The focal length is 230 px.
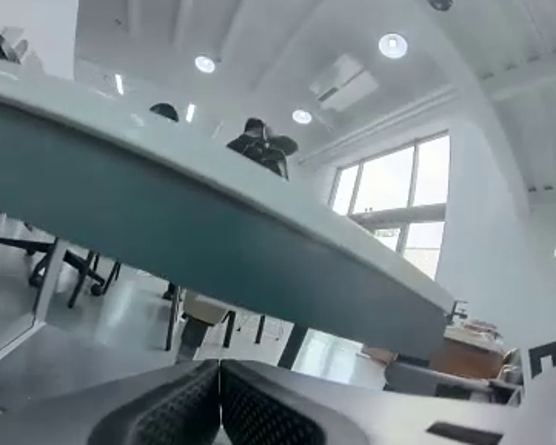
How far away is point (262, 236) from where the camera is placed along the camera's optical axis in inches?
7.37

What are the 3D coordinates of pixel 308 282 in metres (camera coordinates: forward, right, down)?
(0.210, 0.029, 0.054)

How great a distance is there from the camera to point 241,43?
5.16m

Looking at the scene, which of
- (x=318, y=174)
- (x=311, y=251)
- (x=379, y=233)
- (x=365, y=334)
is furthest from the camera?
(x=318, y=174)

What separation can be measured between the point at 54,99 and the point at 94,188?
77mm

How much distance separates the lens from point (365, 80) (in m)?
4.84

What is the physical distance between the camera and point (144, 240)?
0.472ft

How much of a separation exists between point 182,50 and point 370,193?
5.98 m

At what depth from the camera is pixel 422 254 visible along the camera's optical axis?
155.32 inches

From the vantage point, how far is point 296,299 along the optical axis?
20.5cm

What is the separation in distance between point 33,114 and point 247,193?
17.6cm

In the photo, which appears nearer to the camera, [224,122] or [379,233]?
[379,233]

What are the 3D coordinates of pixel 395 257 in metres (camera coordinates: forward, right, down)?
(0.265, 0.135, 0.038)

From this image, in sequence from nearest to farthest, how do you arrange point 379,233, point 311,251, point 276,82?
1. point 311,251
2. point 379,233
3. point 276,82

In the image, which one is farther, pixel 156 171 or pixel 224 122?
pixel 224 122

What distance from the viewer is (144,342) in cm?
74.1

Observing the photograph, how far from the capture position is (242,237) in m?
0.18

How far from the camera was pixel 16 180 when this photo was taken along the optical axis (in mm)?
99

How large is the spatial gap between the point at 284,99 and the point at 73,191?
7.15 m

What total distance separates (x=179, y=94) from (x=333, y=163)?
4837 mm

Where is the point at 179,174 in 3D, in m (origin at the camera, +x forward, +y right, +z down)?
(0.157, -0.069, -0.036)

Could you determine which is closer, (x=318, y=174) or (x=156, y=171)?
(x=156, y=171)

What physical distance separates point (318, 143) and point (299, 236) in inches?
294.44
